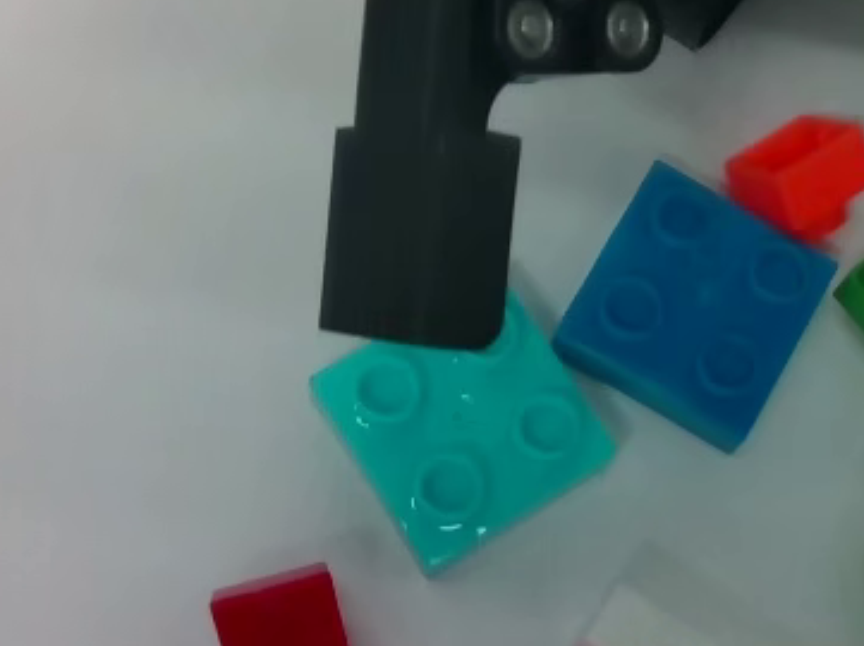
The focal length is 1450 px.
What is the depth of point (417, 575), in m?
0.201
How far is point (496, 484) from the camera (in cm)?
19.9
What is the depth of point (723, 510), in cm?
20.9
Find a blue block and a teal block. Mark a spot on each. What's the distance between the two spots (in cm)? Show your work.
Blue block: pixel (697, 305), depth ≈ 20.6 cm
Teal block: pixel (463, 443), depth ≈ 19.9 cm
Offset in the image plane ≈ 3.8 cm
Depth offset = 20.6 - 19.9 = 0.7 cm
Total distance = √(offset in the image plane² + depth offset²) = √(3.8² + 0.7²) = 3.9 cm
